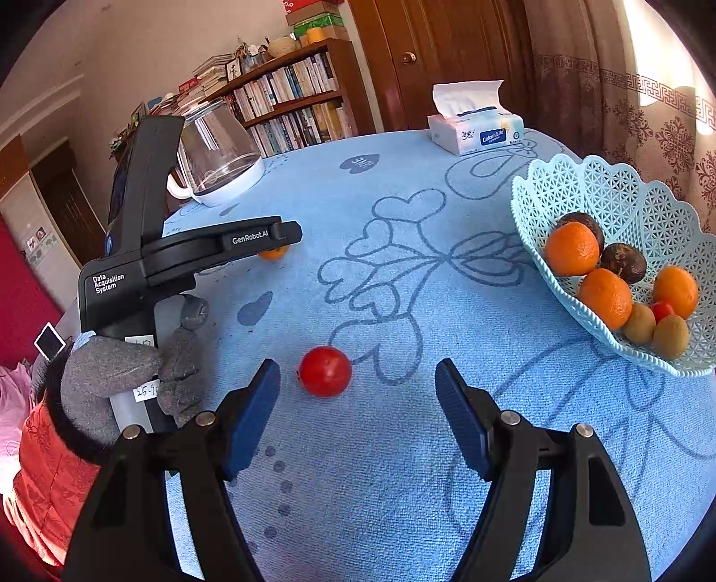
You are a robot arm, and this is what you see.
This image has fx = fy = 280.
Query: Suppose the picture is drawn on a screen starting at its top row. Which shows up first, the small red tomato @ <324, 370> or the orange @ <570, 247>?
Result: the orange
Query: A robot computes the horizontal offset from the small red tomato @ <324, 370> to the orange @ <570, 247> in image pixels, with x increasing rightward. Is that offset negative or positive?
Result: positive
Query: To make space for a caption beside the small red tomato @ <324, 370>, away from the orange @ <570, 247>, should the image be padded on the right or left edge?
Result: left
